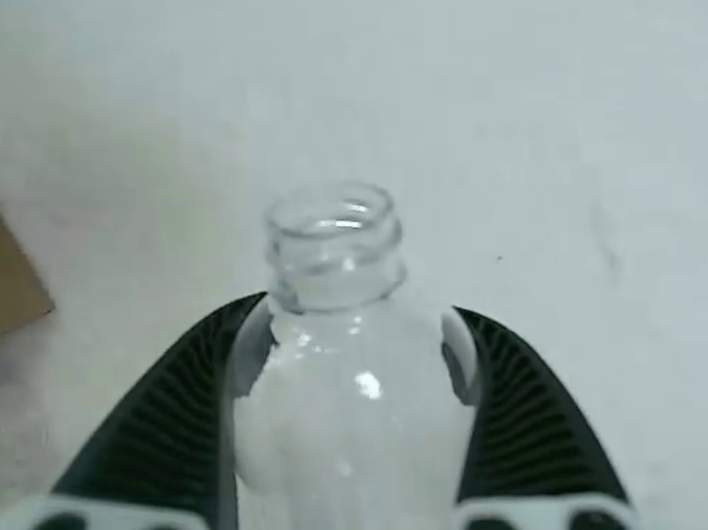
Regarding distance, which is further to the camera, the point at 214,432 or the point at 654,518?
the point at 654,518

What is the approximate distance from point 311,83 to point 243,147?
0.125ft

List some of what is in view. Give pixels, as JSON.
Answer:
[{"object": "clear bottle", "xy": [332, 339]}]

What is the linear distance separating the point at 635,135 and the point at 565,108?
0.029 m

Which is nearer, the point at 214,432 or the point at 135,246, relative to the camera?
the point at 214,432

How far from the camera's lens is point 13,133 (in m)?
0.265

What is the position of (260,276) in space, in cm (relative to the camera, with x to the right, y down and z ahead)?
(-3.9, 0.5, 26.3)

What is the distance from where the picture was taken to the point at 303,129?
0.254 m

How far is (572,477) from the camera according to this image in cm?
8.8

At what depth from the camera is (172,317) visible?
0.269m

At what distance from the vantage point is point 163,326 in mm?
270

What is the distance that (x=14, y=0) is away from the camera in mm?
258

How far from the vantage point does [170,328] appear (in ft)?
0.884

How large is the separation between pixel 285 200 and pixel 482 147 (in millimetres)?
83

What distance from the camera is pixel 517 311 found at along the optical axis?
0.258 metres

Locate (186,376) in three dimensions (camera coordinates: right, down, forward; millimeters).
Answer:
(-30, 20, 112)

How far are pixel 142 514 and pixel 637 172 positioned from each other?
0.227m

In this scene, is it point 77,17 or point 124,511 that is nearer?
point 124,511
